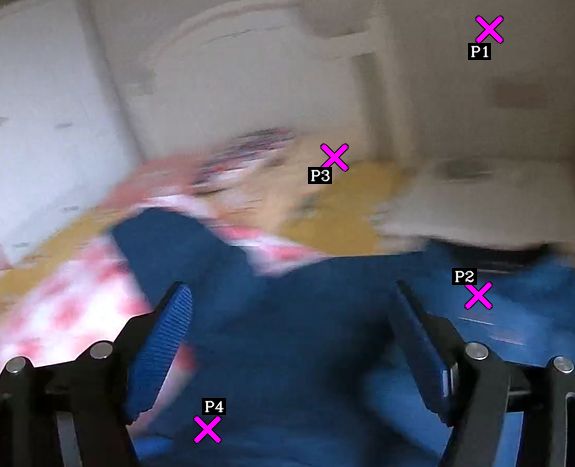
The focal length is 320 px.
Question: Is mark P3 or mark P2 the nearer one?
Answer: Mark P2.

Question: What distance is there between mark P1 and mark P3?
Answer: Approx. 26.5 in.

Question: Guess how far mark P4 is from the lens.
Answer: Approx. 10.9 in.

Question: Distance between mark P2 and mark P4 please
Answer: Approx. 12.5 in.

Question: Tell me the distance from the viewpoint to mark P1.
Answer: Approx. 24.3 in.

